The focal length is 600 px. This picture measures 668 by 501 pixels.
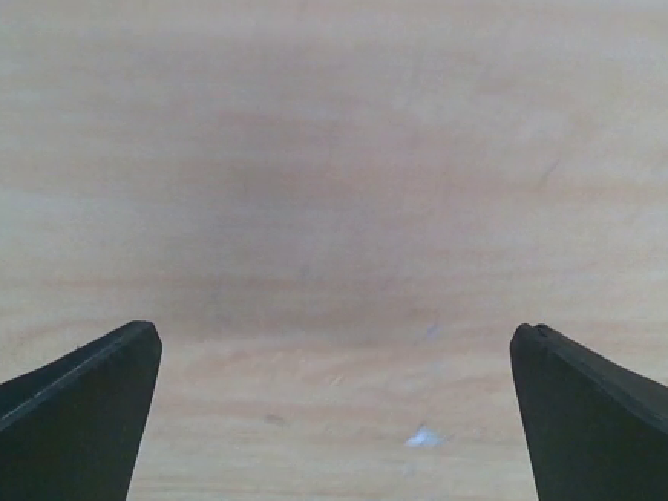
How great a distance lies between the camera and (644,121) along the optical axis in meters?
0.271

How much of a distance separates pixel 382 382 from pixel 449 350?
30 millimetres

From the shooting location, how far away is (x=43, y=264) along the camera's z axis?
260 mm

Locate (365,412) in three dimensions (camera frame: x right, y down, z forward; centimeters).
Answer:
(1.2, 6.4, 23.6)

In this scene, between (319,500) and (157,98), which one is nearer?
(319,500)

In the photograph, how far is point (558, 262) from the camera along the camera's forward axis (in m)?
0.252

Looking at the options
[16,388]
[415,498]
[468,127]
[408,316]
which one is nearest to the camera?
[16,388]

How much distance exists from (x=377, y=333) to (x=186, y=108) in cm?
13.8

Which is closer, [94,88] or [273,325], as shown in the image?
[273,325]

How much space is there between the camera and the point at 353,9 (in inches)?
11.62

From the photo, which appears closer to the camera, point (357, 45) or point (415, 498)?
point (415, 498)

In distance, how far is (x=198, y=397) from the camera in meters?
0.240

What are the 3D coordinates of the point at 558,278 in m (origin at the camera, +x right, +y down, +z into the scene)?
(0.094, 0.012, 0.250)

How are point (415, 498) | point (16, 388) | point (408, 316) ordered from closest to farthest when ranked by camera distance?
point (16, 388)
point (415, 498)
point (408, 316)

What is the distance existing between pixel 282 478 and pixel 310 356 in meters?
0.049

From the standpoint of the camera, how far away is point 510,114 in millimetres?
274

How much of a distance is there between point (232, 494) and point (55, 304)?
0.361 feet

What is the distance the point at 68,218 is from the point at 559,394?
226 mm

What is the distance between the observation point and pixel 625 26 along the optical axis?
0.939 ft

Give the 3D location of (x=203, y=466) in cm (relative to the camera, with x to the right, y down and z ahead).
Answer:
(-5.1, 8.5, 23.1)

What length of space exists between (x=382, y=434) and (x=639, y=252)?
132mm

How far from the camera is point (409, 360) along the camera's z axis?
0.242 m

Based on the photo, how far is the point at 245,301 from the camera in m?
0.252
